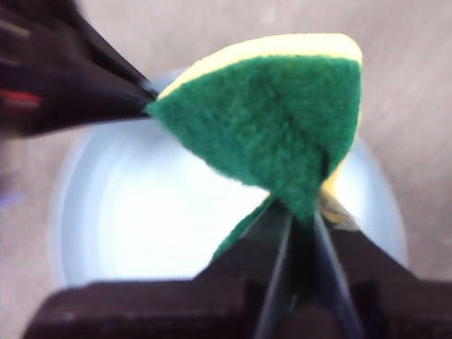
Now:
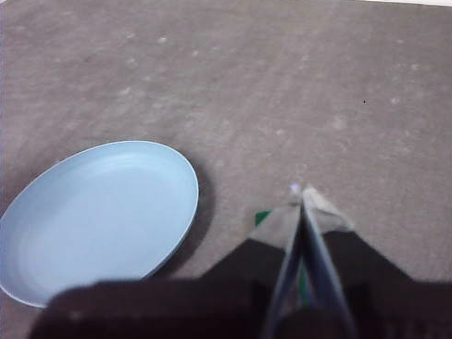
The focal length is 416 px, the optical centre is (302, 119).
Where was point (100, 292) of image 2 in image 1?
on the gripper
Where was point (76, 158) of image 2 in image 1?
hidden
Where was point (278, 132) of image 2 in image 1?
out of view
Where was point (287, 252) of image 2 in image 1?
on the gripper
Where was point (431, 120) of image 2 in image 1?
out of view
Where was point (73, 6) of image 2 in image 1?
out of view
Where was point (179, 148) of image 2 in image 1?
hidden
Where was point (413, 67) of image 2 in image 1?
out of view
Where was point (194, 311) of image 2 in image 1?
on the gripper
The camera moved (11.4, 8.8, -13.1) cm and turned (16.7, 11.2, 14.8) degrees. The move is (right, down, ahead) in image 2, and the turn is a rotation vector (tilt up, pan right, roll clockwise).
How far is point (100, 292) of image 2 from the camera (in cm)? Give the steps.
In image 1: it moves with the camera, so can't triangulate
Estimated depth ≈ 5.5 cm
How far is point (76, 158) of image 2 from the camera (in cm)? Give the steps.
In image 1: hidden, so can't triangulate
Estimated depth ≈ 48.7 cm
